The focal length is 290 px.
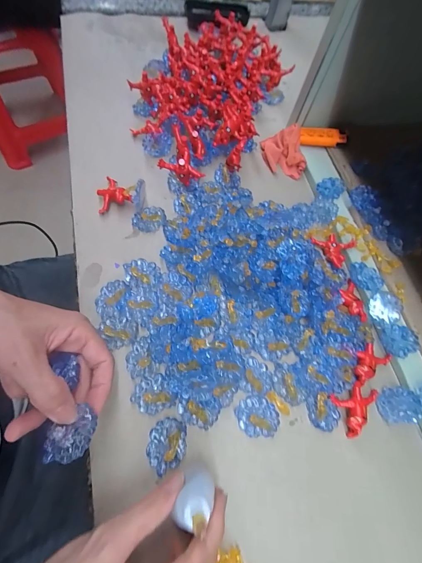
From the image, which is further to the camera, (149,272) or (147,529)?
(149,272)

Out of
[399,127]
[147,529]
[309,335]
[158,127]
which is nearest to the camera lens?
[147,529]

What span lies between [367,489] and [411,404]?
83mm

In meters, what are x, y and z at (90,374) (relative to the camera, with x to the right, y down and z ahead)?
(-0.097, 0.074, 0.240)

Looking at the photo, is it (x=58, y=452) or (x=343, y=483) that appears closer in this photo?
(x=58, y=452)

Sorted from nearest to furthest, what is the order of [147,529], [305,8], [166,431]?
[147,529], [166,431], [305,8]

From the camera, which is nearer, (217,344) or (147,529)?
(147,529)

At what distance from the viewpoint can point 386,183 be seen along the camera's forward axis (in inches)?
13.71

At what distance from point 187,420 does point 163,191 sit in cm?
24.4

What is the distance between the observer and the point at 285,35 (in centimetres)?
53.0

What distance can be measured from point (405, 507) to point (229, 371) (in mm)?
187

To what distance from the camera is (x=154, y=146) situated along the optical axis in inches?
13.70

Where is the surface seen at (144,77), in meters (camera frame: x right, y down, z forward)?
(-0.081, -0.253, 0.346)

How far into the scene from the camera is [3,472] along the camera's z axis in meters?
0.327

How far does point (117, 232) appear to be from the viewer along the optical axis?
318 mm

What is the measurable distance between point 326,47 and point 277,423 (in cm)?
38.7

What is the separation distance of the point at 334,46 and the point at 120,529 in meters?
0.458

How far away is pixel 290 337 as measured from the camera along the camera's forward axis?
0.289m

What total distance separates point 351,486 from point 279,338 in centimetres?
13.5

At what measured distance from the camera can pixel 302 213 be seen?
351 millimetres

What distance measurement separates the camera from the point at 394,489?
0.853 ft

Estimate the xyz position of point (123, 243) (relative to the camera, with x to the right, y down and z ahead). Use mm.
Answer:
(-94, -42, 313)

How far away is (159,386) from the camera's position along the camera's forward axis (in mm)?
264
